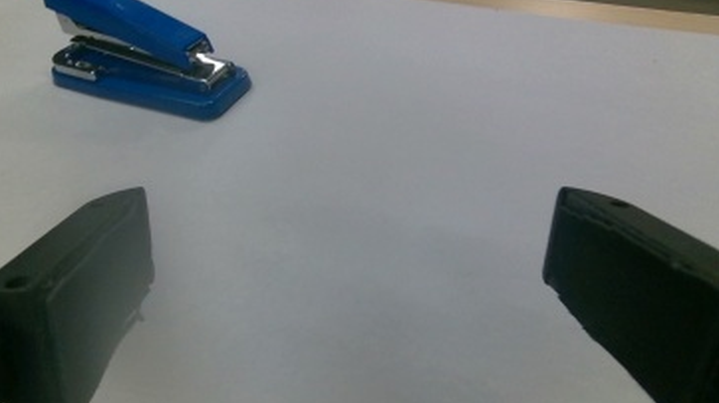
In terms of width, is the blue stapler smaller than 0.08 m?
Yes

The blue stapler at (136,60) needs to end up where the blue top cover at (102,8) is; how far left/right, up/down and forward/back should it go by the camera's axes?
0.016 m to the left, 0.027 m up, 0.011 m back

